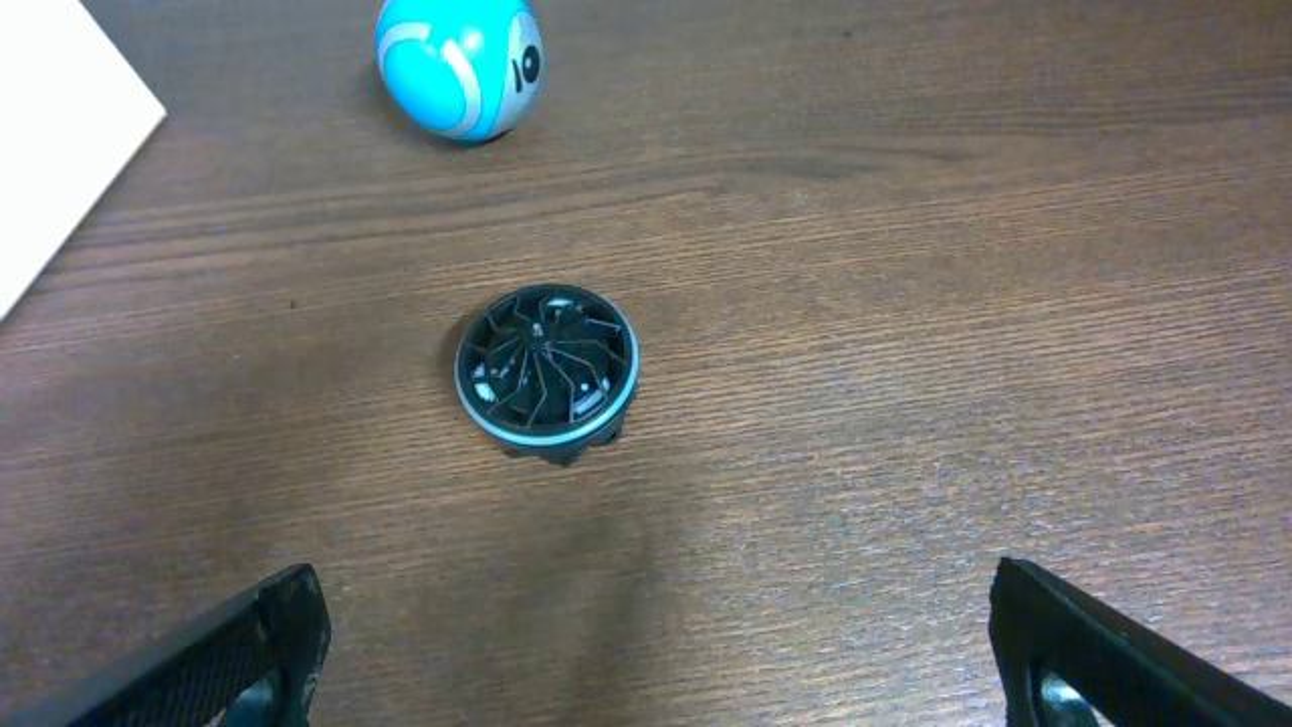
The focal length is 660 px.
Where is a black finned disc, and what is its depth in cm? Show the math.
Position in the image: (546, 374)
Edges: (457, 358), (635, 380)
Span in the image = √((635 − 457)² + (380 − 358)²) = 179 px
True span ≈ 5.2 cm
Distance = focal length × true span ÷ span in the image = 660 × 5.2 ÷ 179 = 19.2 cm
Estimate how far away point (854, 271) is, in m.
0.229
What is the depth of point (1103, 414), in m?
0.200
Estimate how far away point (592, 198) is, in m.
0.248
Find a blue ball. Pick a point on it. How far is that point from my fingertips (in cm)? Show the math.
Where the fingertips would meet: pixel (638, 601), depth ≈ 9.5 cm
Blue ball: pixel (459, 47), depth ≈ 21.9 cm
Forward = object depth − fingertip depth = 21.9 − 9.5 = 12.4 cm
Right of the fingertips ≈ -6.0 cm
Down from the fingertips ≈ -14.0 cm
Distance = √(forward² + right² + down²) = √(12.4² + (-6.0)² + (-14.0)²) = 19.6 cm
